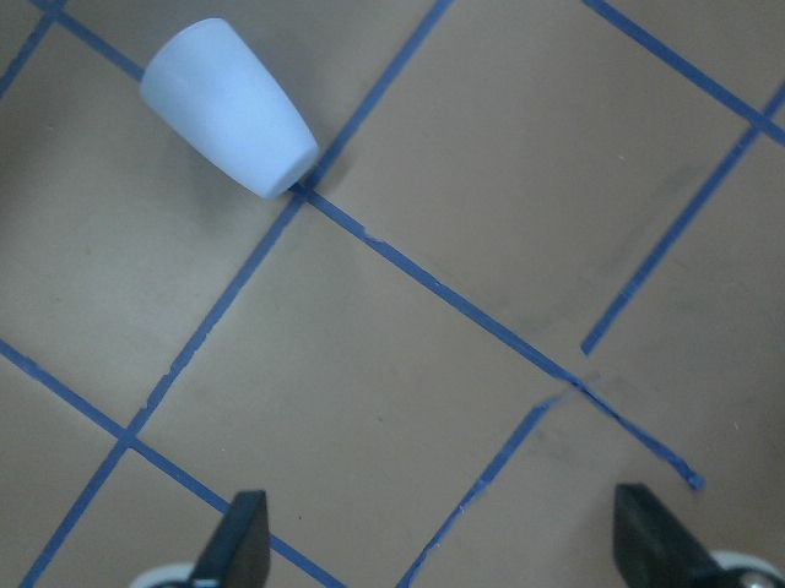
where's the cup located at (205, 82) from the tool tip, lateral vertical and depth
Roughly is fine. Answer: 135 mm left, 172 mm up and 220 mm forward
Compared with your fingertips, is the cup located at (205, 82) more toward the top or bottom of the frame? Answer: top
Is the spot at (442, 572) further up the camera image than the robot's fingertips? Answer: no
